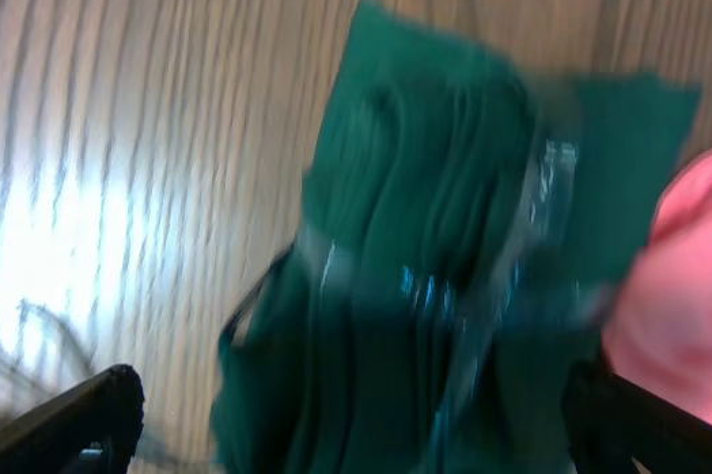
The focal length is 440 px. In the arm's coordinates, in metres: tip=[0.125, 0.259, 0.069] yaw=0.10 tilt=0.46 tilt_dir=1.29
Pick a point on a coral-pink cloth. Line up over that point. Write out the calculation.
Coral-pink cloth: at (688, 336)
Going straight down, the gripper lands at: (315, 335)
Gap right in the picture ≈ 0.149 m
Gap up in the picture ≈ -0.009 m
Picture right, in the arm's axes = (cos(yaw), sin(yaw)) = (cos(0.10), sin(0.10)) = (0.995, 0.100)
Picture up, in the arm's axes = (-sin(yaw), cos(yaw)) = (-0.100, 0.995)
Move = gap right * picture right + gap up * picture up = 0.149 * (0.995, 0.100) + (-0.009) * (-0.100, 0.995) = (0.149, 0.006) m
Target = tip + move = (0.125, 0.259) + (0.149, 0.006) = (0.274, 0.265) m
Length of the move = sqrt(0.149^2 + 0.006^2) = 0.149 m
Lined up to begin with (within 0.02 m)? 0.149 >= 0.02, so no
